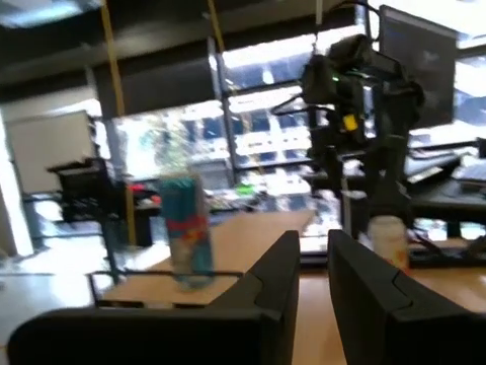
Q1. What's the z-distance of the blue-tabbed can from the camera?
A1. 35.9 centimeters

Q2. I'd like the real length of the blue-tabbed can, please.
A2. 13.1 centimeters

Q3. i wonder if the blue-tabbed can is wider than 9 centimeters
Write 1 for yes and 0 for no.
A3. 0

